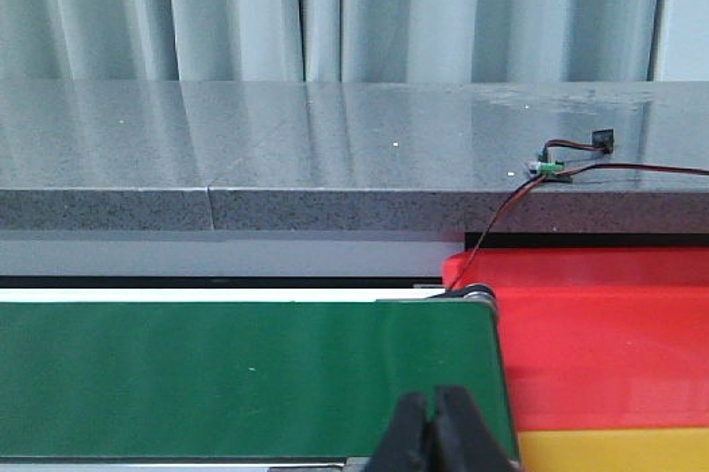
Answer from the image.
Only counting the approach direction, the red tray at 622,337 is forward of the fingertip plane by 36.4 cm.
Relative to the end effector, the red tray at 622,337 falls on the right.
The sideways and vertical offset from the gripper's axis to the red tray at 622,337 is 14.5 cm right and 16.5 cm down.
